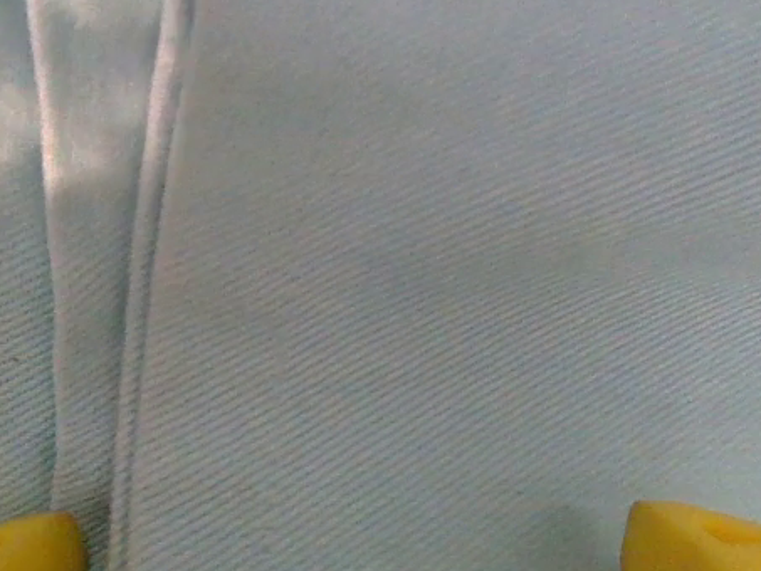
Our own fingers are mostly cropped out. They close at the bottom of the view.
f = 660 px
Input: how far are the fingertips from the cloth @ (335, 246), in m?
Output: 0.045
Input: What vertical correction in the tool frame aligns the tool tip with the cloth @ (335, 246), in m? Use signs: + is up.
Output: 0.034
